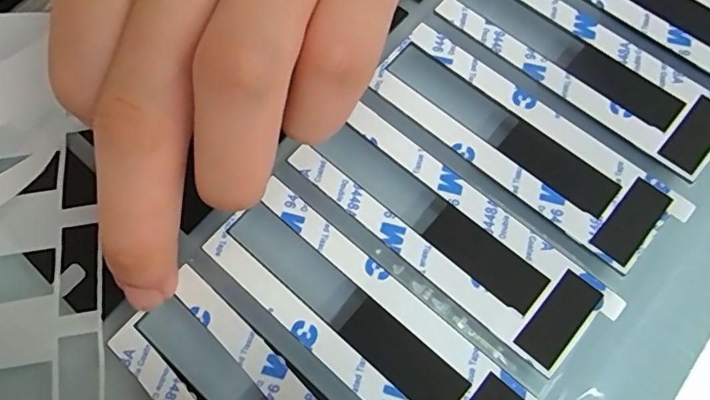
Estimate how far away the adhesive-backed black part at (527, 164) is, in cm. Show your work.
Edge pixels: (388, 55), (655, 235)
Actual span ~ 8.8 cm
Span in pixels = sqrt((655 - 388)**2 + (235 - 55)**2) = 322 px
Focal length ~ 510 px
Depth = focal length * actual span / span in pixels = 510 * 8.8 / 322 = 13.9 cm
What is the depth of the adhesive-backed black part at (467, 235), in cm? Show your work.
Edge pixels: (336, 136), (580, 335)
Actual span ~ 8.2 cm
Span in pixels = sqrt((580 - 336)**2 + (335 - 136)**2) = 315 px
Depth = focal length * actual span / span in pixels = 510 * 8.2 / 315 = 13.3 cm
